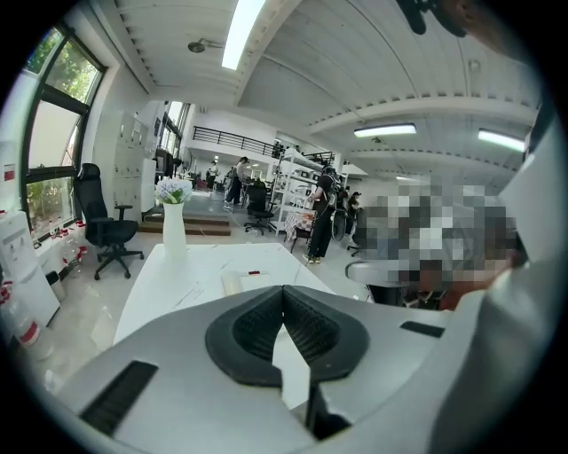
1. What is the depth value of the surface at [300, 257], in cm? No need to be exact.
230 cm.
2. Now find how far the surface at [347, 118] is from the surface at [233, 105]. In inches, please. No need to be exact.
Close to 93 in.
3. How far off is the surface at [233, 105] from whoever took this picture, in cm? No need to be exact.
220 cm from the camera.
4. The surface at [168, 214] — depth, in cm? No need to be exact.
It's about 41 cm away.
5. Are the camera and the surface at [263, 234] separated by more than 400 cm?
no
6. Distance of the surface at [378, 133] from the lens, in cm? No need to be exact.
It's 185 cm away.
